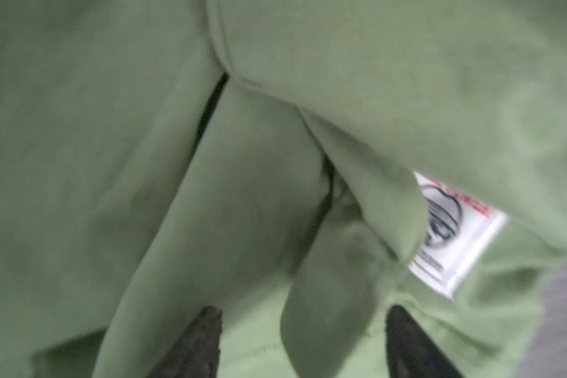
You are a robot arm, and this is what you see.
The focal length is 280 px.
Distance of the green fabric at x=440, y=49 from the gripper fingertips in centimeters? Round it. Say it as you would aloud.
=> Nine centimetres.
Along the gripper's forward direction, how far do the fingertips have left to the white sewn label in centimeters? Round it. Say it as you would aloud.
=> Two centimetres.
Seen from my wrist camera, is the white sewn label above or below my line, and how far in centimeters? Round it. Say it as you would aloud.
=> Up two centimetres.
